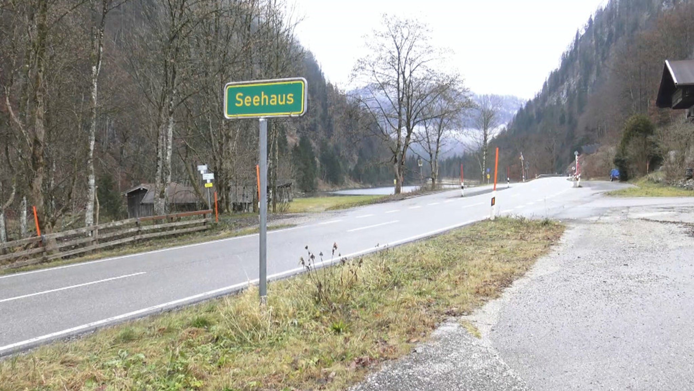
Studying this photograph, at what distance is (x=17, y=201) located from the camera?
2186 cm

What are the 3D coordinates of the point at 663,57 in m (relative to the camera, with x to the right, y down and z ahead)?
(43.02, -18.69, 55.09)

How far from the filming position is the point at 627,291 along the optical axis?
547 centimetres

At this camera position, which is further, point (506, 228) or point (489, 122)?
point (489, 122)

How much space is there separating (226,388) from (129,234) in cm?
1593

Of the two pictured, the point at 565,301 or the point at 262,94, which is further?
the point at 565,301

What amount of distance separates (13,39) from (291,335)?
17717 mm

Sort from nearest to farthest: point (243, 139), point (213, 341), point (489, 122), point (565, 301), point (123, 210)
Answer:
1. point (213, 341)
2. point (565, 301)
3. point (243, 139)
4. point (123, 210)
5. point (489, 122)

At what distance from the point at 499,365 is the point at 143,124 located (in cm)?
3129

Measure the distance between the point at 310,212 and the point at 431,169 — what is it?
2372 centimetres

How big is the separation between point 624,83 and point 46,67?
74325 mm

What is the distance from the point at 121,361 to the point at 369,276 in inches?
133

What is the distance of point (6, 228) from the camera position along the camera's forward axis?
24.9 metres

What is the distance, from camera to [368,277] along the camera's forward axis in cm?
596

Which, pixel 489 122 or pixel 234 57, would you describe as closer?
pixel 234 57

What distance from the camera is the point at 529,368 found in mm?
3432

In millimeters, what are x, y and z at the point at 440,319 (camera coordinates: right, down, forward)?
(1061, 1401, 4594)

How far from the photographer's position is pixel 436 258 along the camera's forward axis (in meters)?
7.43

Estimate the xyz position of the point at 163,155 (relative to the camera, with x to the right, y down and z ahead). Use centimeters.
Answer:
(-824, -180, 1822)

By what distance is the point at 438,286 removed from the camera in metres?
5.79

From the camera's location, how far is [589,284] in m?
5.89

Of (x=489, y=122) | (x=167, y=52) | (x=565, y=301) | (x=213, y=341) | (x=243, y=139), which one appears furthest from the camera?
(x=489, y=122)

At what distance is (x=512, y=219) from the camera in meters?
12.8
